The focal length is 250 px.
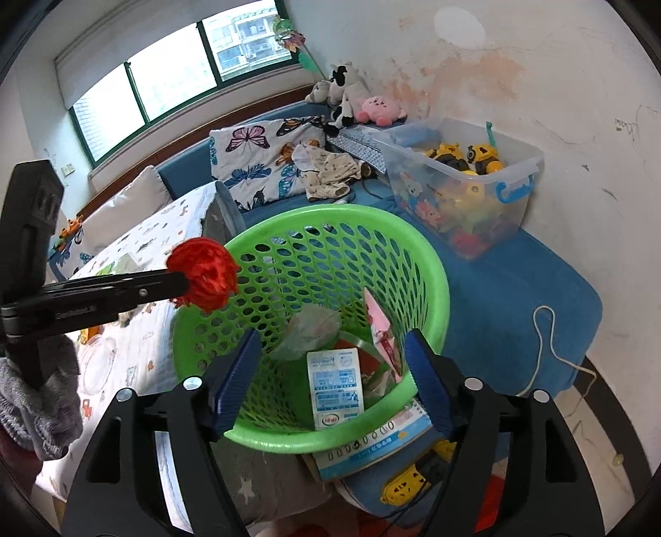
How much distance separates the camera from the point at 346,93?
3.277 ft

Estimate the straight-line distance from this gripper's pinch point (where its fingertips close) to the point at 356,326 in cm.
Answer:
31.3

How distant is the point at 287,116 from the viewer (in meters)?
1.17

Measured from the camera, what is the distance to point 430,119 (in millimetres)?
733

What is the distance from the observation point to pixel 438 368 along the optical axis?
0.08 m

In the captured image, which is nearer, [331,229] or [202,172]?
[331,229]

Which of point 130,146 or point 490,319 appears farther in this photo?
point 130,146

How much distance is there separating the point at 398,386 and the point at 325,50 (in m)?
1.72

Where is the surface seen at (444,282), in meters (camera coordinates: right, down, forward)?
(0.091, 0.013, 0.193)

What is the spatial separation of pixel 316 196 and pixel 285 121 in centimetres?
49.5

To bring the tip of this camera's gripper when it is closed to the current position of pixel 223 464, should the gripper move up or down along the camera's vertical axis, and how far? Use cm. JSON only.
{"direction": "down", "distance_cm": 12.9}

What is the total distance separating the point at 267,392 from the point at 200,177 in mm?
1211

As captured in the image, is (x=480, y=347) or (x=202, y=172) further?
(x=202, y=172)

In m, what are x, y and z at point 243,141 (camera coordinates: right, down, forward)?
(-0.429, -0.603, 1.065)

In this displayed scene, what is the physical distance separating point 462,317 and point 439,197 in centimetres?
28.4

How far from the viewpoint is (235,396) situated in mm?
79

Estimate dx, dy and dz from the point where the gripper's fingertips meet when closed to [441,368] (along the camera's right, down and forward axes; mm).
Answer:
(39, 1, -47)

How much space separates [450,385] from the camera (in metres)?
0.07

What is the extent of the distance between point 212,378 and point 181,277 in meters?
0.11

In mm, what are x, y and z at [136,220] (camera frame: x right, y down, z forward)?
(-999, -236, 1003)

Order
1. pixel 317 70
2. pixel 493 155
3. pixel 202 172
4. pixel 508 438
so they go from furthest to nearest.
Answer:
pixel 317 70, pixel 202 172, pixel 493 155, pixel 508 438

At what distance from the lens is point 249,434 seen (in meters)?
0.14

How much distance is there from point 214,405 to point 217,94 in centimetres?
210.0

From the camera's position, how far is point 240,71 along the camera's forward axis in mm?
1496

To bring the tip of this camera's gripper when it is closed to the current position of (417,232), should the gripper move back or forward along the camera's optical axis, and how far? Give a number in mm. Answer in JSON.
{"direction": "forward", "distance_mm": 111}

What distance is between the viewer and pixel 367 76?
3.236 ft

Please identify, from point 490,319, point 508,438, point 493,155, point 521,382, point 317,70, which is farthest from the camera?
point 317,70
